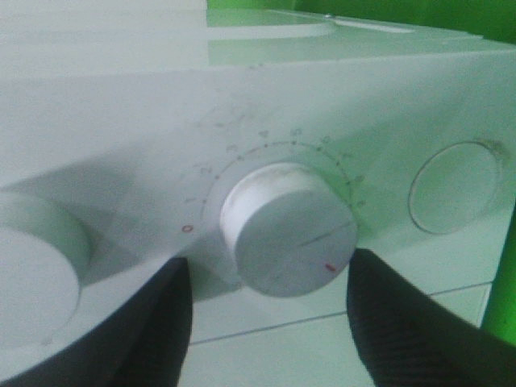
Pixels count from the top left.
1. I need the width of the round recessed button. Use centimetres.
3.3 cm.
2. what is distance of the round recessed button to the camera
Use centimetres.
13.6 cm.
